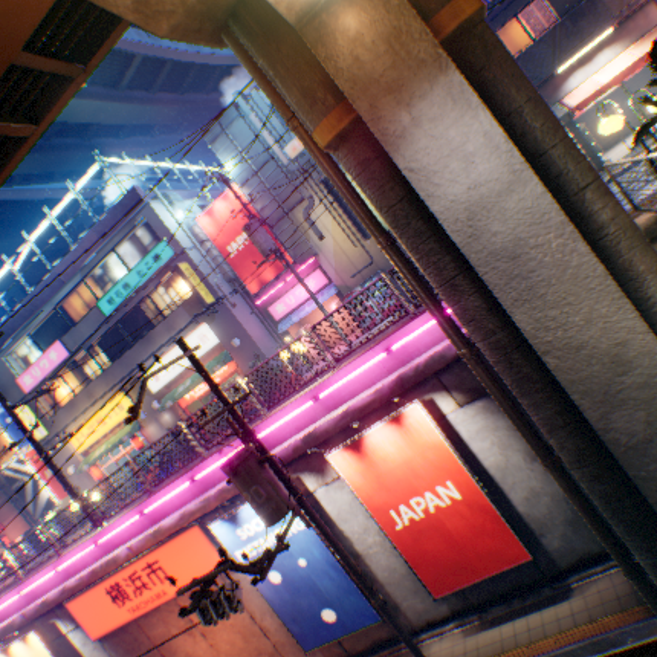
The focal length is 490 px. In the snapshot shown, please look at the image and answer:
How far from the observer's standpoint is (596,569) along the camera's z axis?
37.6ft

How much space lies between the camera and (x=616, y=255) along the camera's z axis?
25.2 feet

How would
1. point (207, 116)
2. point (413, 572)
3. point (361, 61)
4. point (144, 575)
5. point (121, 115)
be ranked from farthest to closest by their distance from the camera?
1. point (207, 116)
2. point (121, 115)
3. point (144, 575)
4. point (413, 572)
5. point (361, 61)

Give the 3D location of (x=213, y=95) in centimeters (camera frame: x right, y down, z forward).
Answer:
(-1109, -2240, 4571)

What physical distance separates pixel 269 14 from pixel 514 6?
1485 centimetres

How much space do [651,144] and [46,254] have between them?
188ft

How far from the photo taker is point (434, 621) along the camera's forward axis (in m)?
13.1

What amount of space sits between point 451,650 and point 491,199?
1092 centimetres

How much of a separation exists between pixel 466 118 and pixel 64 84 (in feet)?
27.0

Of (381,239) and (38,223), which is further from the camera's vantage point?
(38,223)

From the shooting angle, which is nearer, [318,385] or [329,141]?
[329,141]

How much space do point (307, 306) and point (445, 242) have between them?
57.1 ft

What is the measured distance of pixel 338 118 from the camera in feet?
26.6

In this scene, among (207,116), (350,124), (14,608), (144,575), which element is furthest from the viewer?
(207,116)

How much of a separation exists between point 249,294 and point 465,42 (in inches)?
787

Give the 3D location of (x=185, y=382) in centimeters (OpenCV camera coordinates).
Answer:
(-771, 284, 2618)

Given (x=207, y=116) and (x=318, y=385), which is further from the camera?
(x=207, y=116)

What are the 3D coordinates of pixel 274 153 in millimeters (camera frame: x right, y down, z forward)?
(-2674, -8587, 23480)

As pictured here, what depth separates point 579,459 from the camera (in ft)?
28.5

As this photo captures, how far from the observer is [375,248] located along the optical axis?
23625 millimetres

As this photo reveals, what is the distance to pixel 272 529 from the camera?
12.8 metres

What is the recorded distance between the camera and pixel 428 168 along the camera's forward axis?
25.1ft

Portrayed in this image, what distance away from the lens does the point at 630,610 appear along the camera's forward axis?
10.2 m
